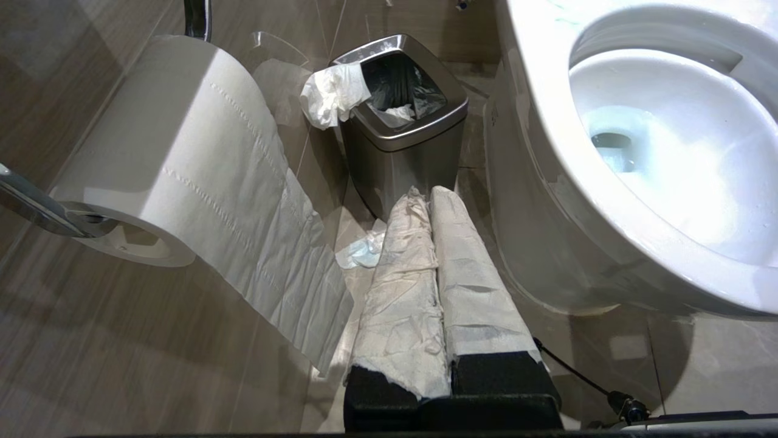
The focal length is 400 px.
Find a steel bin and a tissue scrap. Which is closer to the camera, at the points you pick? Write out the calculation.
Steel bin: at (401, 152), depth: about 64.3 cm
Tissue scrap: at (364, 250), depth: about 85.7 cm
Compare the depths: 64.3 < 85.7
Closer to the camera: steel bin
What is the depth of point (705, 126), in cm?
57.5
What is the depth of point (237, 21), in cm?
39.2
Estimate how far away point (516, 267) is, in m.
0.731
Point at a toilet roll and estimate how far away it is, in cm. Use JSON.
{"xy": [164, 152], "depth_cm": 17.6}
